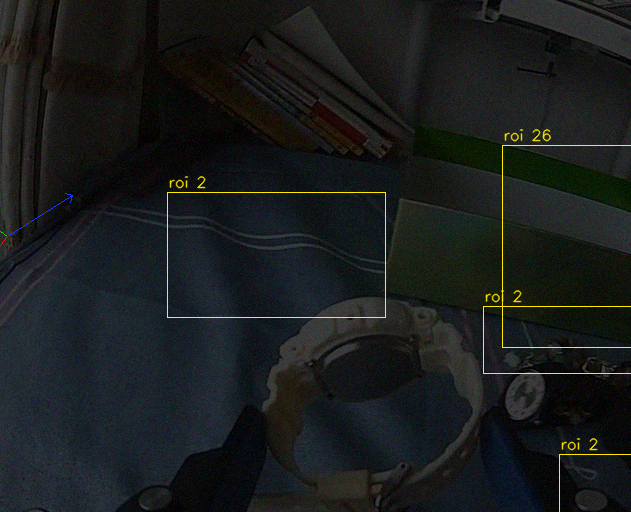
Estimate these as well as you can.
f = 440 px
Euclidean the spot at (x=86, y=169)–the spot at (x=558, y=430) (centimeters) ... 44.7
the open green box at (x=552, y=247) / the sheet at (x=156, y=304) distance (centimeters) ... 26.1
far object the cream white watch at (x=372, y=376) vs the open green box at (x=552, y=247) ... open green box
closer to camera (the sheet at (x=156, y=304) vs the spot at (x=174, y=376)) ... spot at (x=174, y=376)
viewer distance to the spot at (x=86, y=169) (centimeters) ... 39.3
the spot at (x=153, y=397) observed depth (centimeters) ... 21.7
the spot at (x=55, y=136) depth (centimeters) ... 32.2
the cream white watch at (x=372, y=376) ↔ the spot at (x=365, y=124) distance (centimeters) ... 42.6
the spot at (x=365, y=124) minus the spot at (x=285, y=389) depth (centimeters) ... 38.1
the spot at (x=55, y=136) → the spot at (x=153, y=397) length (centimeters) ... 24.7
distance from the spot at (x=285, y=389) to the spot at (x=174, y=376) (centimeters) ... 13.0
